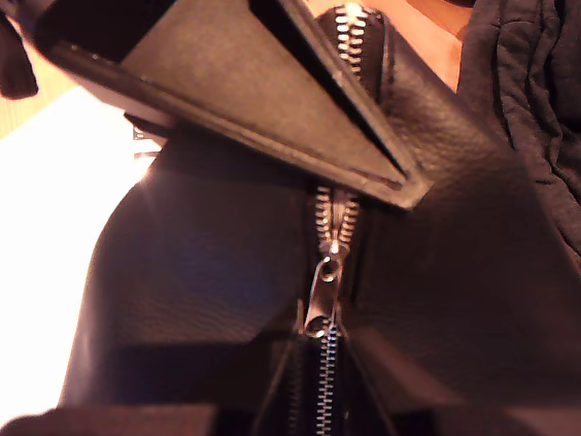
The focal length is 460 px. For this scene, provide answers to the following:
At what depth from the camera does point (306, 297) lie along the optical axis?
114mm

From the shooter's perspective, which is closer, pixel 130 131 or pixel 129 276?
pixel 129 276

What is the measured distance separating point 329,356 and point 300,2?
8.0cm

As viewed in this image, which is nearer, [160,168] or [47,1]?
[47,1]

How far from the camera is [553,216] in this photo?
0.28 metres

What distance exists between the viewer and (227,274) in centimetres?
11.7

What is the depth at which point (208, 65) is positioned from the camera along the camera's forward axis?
10.1cm

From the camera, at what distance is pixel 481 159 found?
0.11m

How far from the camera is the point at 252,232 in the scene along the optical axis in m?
0.12

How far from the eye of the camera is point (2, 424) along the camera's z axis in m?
0.22

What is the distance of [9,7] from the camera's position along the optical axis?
11.0cm

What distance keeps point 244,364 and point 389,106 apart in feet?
0.21

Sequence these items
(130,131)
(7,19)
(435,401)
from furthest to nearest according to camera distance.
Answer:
(130,131), (7,19), (435,401)

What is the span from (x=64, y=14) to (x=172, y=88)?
0.076 ft

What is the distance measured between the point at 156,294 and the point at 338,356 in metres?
0.05

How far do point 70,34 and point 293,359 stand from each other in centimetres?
7.9

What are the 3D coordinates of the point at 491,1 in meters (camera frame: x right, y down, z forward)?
(0.144, -0.155, 0.329)

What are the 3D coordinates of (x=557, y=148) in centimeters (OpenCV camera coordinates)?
(17.4, -4.5, 29.8)

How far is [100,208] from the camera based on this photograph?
285mm

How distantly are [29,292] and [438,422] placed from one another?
0.26 meters

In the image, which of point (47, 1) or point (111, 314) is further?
point (111, 314)

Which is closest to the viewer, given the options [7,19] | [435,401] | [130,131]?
[435,401]

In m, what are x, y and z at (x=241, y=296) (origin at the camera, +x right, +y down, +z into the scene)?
(-0.012, 0.019, 0.117)
